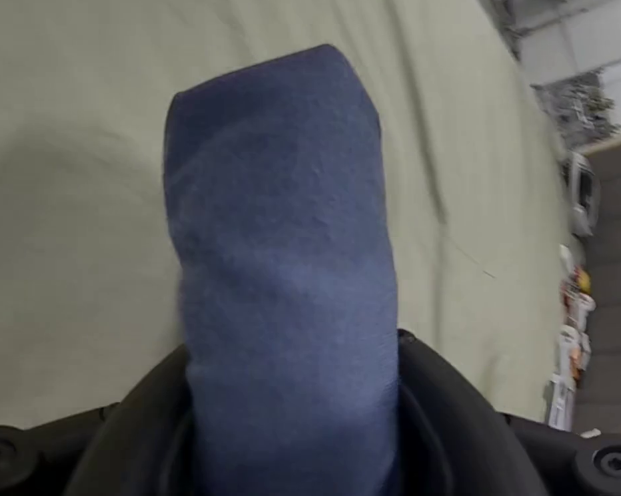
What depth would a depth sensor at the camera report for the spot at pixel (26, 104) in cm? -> Roughly 16.1 cm.
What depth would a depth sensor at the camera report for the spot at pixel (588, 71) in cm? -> Roughly 218.2 cm.
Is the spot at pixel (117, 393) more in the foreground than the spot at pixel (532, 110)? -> Yep.
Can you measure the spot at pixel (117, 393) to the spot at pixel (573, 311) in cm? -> Roughly 122.5 cm.
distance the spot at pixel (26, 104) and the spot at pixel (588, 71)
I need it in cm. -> Roughly 329.9 cm.
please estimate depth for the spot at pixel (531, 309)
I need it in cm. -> Roughly 69.5 cm.
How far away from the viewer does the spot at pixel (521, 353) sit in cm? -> Roughly 63.6 cm.
